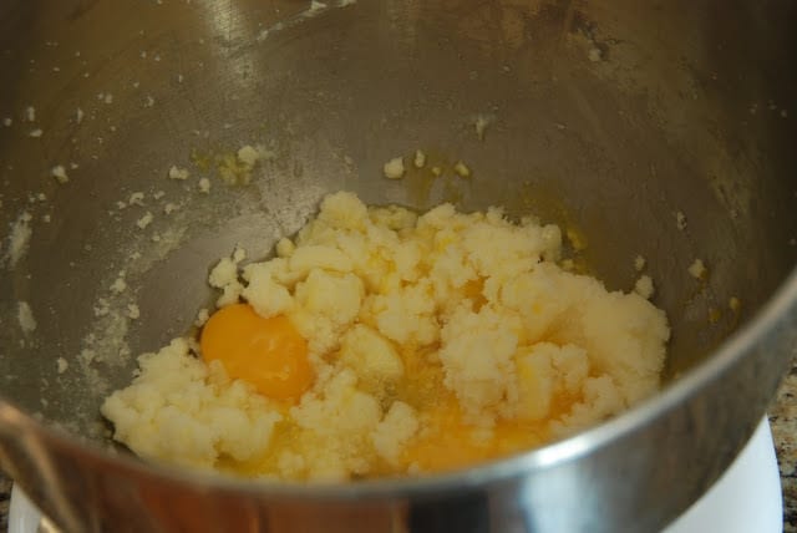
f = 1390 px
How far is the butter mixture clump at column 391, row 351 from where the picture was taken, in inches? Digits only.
16.5
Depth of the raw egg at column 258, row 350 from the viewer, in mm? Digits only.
417
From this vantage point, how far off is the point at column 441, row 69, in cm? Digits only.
43.5
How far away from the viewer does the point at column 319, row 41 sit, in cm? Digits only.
43.0
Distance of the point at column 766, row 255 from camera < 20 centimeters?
No.
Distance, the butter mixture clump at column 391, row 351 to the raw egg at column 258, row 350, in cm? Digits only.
4.0
